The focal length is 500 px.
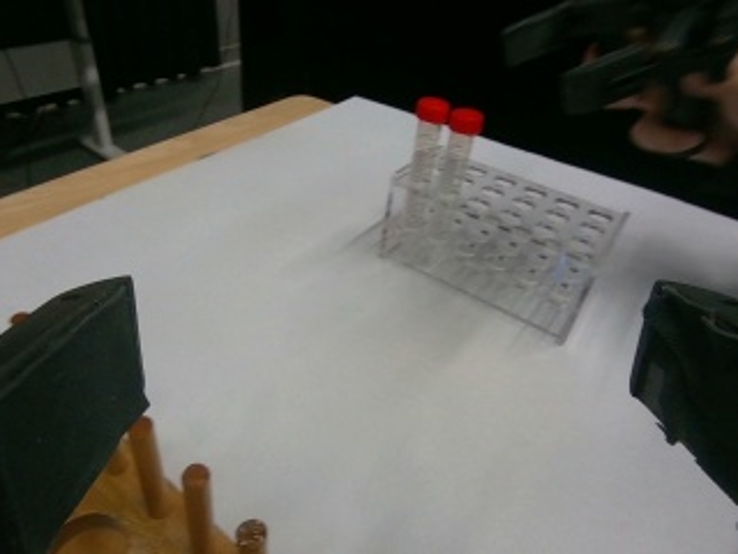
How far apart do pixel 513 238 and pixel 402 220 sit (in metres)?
0.087

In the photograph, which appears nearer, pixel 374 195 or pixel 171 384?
pixel 171 384

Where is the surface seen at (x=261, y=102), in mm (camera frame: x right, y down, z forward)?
(-347, -561, 1594)

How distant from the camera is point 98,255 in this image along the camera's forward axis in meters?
0.372

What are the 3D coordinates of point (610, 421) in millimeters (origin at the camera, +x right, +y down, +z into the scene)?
(143, 86, 306)

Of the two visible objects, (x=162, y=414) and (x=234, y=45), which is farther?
(x=234, y=45)

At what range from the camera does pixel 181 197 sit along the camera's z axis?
44.9 cm

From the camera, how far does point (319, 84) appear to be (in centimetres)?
152.0

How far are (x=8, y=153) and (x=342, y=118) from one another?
166.9cm

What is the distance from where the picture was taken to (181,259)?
1.245ft

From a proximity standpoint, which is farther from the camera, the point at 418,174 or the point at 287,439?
the point at 418,174

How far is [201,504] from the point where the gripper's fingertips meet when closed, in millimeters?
114

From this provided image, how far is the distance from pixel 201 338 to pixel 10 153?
1.887 metres

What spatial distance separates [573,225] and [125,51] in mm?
2360

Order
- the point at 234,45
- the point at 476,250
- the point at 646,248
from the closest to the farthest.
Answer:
the point at 476,250 < the point at 646,248 < the point at 234,45

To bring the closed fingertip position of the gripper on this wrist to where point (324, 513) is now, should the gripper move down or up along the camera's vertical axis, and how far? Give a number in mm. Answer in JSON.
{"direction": "down", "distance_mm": 106}

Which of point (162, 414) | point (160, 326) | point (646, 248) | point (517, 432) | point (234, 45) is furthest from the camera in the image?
point (234, 45)

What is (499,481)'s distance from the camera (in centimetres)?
26.5

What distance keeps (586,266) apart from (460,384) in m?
0.108

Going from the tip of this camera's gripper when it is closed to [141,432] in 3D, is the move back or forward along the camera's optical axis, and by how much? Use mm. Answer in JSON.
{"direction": "forward", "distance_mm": 67}

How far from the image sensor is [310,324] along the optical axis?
13.45 inches

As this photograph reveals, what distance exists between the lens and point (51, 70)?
1542mm

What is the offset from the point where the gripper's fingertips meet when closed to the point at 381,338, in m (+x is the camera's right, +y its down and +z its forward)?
(0.005, 0.034, 0.225)

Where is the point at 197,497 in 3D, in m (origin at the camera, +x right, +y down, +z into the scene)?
(-0.061, 0.078, 0.172)

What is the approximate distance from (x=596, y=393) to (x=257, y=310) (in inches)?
8.95

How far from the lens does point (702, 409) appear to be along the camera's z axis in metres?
0.077

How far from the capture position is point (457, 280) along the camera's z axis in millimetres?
391
